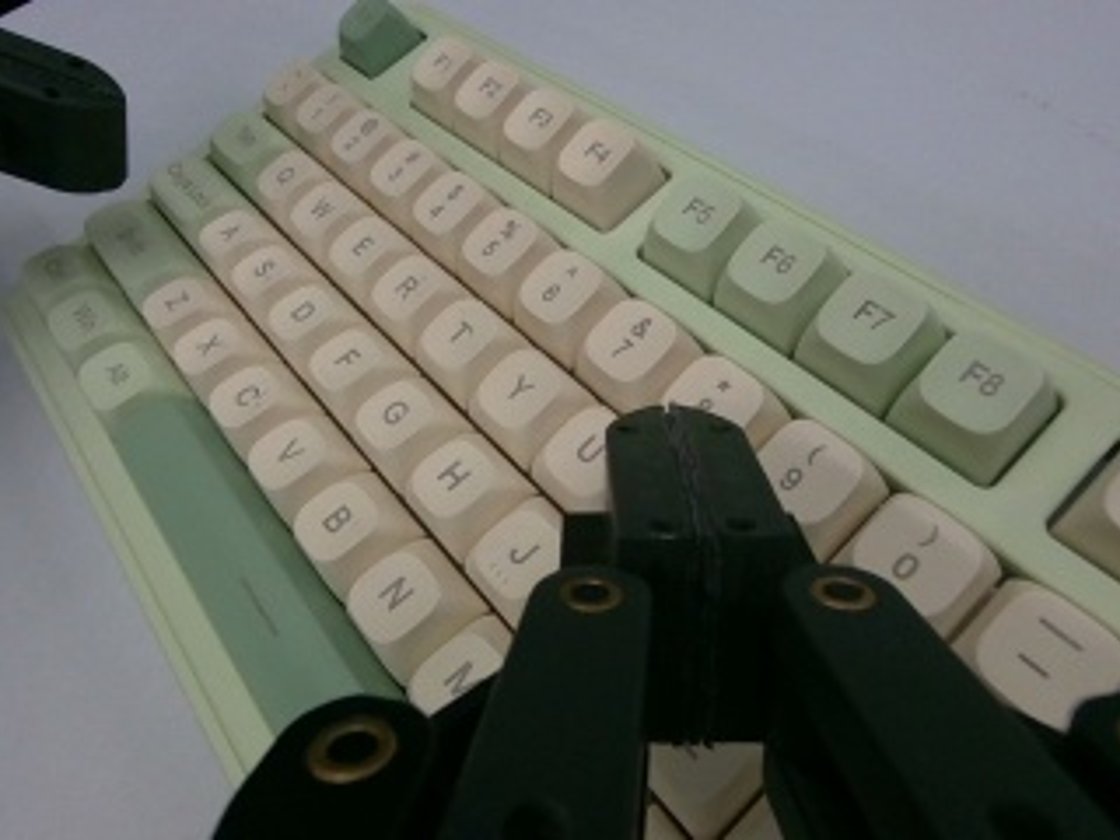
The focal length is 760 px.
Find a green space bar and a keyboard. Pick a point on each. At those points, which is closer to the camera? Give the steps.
Green space bar: at (299, 656), depth ≈ 11.9 cm
Keyboard: at (341, 337), depth ≈ 15.1 cm
Depths: 11.9 < 15.1
Closer: green space bar
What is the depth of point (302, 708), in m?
0.115
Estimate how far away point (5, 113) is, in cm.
14.8
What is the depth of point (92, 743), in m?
0.148
